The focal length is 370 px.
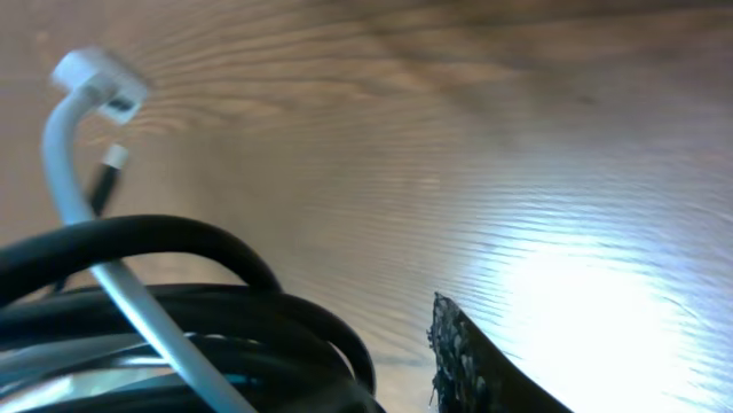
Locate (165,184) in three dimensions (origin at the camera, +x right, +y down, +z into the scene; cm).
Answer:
(-25.2, -2.6, 47.3)

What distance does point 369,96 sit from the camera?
0.783ft

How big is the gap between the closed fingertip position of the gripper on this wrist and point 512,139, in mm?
138

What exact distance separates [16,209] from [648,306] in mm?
917

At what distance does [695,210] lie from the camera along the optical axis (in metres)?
0.148

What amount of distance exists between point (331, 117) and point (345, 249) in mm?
98

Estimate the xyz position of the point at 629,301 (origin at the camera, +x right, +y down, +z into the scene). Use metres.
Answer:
(0.123, 0.044, 0.170)

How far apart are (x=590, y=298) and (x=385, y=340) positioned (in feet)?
0.483

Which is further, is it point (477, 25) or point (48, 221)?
point (48, 221)

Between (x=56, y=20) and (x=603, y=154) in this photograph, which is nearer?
(x=603, y=154)

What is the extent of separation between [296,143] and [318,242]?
81mm

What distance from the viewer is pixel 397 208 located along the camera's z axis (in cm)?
24.3

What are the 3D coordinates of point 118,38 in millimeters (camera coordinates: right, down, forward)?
(-310, -211, 467)

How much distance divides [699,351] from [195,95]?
420 mm

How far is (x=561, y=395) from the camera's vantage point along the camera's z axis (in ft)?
0.658

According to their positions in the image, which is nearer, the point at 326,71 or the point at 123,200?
the point at 326,71

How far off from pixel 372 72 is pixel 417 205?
0.288ft

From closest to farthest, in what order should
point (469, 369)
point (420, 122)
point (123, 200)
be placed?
point (469, 369) < point (420, 122) < point (123, 200)

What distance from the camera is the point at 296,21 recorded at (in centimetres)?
26.5

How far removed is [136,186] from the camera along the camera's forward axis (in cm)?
54.1

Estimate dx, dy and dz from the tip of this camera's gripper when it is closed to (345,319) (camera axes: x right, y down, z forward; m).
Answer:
(-0.014, 0.059, 0.209)

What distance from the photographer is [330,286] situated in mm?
306

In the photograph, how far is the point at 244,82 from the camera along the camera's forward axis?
1.047 feet

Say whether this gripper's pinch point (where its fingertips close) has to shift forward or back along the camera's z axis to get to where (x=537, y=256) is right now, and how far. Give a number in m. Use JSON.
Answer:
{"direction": "forward", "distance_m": 0.098}

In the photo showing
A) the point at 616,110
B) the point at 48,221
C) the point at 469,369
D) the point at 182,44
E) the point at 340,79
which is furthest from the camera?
the point at 48,221

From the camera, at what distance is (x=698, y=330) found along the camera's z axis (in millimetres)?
156

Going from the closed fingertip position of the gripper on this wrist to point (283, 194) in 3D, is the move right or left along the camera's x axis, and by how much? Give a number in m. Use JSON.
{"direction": "left", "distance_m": 0.068}
